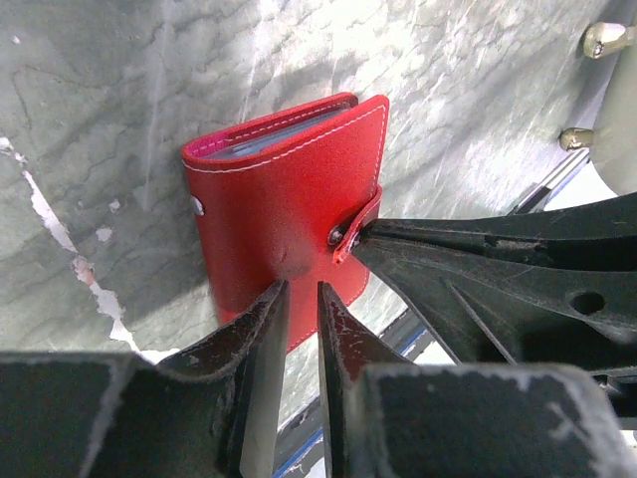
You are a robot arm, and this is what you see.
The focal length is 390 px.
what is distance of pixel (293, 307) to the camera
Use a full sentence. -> Pixel (293, 307) lies at roughly 6.3 inches from the camera.
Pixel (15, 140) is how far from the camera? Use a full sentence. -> The image puts pixel (15, 140) at a depth of 3.3 inches.
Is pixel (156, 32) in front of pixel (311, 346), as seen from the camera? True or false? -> true
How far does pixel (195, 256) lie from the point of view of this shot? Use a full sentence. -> From the lens, pixel (195, 256) is about 5.3 inches away.
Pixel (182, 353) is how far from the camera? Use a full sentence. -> Relative to the camera, pixel (182, 353) sits at a depth of 3.2 inches.
